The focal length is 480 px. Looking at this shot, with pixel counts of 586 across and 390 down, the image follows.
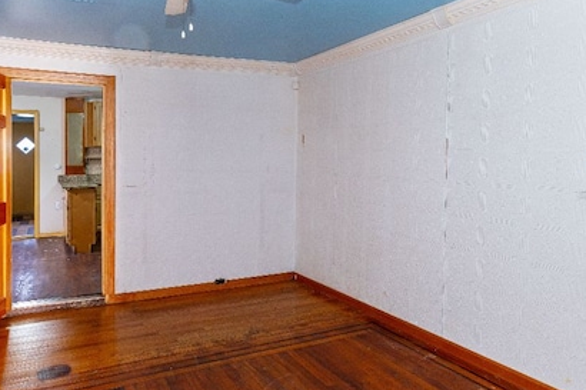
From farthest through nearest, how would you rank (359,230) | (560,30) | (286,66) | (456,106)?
(286,66), (359,230), (456,106), (560,30)

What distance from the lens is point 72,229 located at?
695 centimetres

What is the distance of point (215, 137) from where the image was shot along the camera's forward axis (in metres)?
5.01

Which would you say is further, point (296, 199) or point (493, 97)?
point (296, 199)

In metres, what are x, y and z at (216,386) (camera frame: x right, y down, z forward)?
(-0.47, 1.17, 2.91)

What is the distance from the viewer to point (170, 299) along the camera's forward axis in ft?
15.6

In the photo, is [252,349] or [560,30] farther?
[252,349]

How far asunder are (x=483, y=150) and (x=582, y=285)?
995 mm

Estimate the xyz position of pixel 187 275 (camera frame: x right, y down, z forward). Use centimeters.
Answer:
(-108, 82, 492)

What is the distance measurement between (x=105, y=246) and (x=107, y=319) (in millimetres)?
757

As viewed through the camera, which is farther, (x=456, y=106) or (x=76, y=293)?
(x=76, y=293)

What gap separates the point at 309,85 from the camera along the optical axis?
517 centimetres

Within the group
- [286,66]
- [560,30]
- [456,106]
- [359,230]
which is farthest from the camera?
[286,66]

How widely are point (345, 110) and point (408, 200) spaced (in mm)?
1203

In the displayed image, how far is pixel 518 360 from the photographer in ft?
9.66

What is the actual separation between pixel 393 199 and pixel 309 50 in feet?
5.54

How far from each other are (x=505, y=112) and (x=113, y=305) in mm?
3689

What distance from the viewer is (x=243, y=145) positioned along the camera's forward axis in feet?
16.9

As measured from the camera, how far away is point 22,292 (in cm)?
479

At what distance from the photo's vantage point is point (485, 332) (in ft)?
10.4

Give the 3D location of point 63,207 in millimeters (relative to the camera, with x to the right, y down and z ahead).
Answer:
(-3909, 221, 8128)

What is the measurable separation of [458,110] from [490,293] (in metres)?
1.24

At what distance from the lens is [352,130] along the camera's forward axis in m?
4.49
